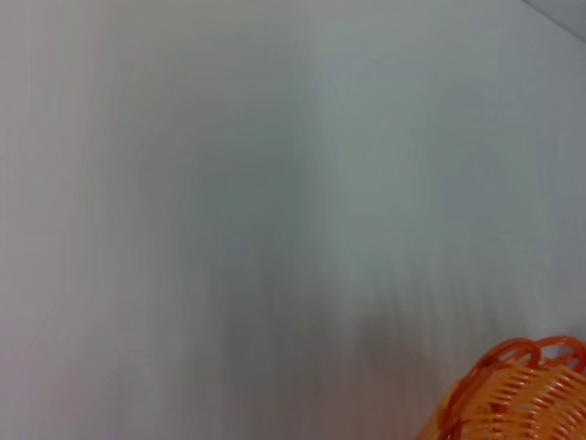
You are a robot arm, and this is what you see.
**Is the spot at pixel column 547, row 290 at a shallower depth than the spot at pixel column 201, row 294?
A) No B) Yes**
A

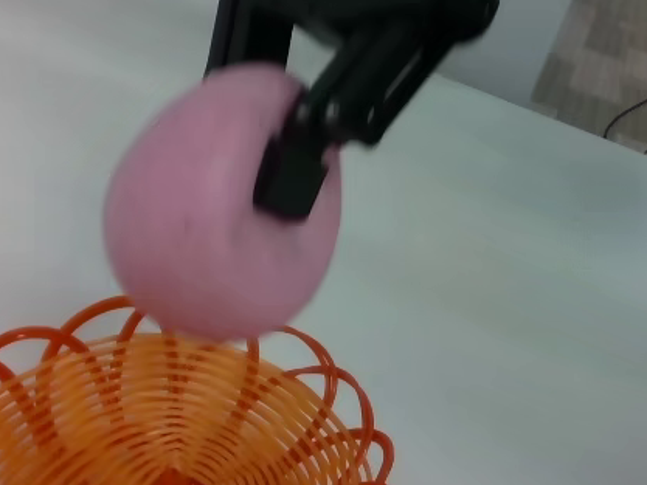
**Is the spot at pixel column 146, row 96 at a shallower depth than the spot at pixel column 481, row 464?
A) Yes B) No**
B

